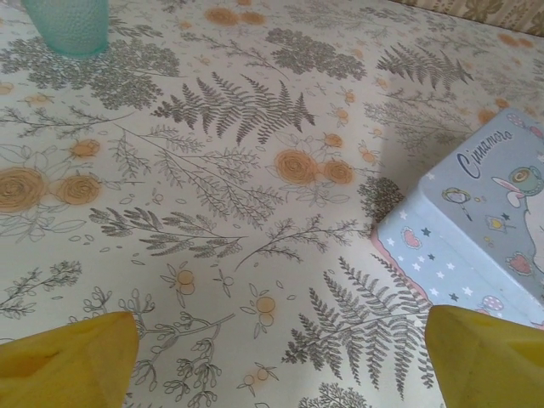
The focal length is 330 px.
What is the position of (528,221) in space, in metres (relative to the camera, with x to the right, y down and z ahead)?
(0.173, 0.012, 0.223)

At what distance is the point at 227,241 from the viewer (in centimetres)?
24.7

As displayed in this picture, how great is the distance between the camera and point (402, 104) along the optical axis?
39.3 cm

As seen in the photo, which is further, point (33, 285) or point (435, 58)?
point (435, 58)

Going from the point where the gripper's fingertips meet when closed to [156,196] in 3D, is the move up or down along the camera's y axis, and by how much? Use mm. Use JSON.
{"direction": "up", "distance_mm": 40}

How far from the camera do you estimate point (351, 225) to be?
280mm

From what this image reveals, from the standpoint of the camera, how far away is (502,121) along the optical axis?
28.1 cm

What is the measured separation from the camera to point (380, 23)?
494 millimetres

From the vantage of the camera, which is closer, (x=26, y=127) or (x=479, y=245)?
(x=479, y=245)

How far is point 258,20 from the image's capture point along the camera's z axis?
0.420m

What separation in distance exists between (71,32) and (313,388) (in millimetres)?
344

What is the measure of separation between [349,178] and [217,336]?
0.182 meters

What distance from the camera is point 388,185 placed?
31.5 cm

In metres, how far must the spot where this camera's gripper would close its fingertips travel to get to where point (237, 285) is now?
0.142

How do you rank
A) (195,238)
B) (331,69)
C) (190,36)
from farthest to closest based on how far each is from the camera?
(331,69), (190,36), (195,238)

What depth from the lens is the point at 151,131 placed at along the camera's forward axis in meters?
0.286

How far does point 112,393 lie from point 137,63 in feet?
1.065

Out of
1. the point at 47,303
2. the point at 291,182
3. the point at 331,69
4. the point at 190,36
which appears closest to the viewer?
the point at 47,303

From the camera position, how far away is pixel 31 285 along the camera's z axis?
0.660 ft

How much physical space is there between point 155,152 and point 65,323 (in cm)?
14.2

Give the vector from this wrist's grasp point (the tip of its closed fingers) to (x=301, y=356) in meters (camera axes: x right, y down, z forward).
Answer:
(0.015, 0.065, 0.121)

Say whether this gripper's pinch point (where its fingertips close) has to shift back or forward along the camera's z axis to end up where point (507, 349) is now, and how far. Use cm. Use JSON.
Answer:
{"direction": "back", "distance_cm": 2.8}

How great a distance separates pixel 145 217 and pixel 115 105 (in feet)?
0.390

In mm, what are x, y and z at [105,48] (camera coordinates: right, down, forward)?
(-168, -156, 326)

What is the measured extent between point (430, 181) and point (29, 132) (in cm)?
30.3

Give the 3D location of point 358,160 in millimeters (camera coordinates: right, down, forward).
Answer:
(82, -43, 325)
